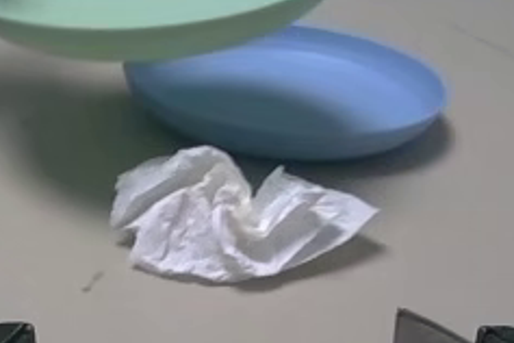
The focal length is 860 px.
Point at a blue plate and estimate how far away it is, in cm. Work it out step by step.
Pixel: (304, 94)
Edge pixels: (135, 93), (445, 93)
Span in the image = 445 - 135 = 310 px
Physical span ≈ 18.1 cm
Depth = focal length * physical span / span in the image = 860 * 18.1 / 310 = 50.2 cm
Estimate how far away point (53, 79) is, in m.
0.522
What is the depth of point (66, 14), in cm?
41.4
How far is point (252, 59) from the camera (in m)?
0.563
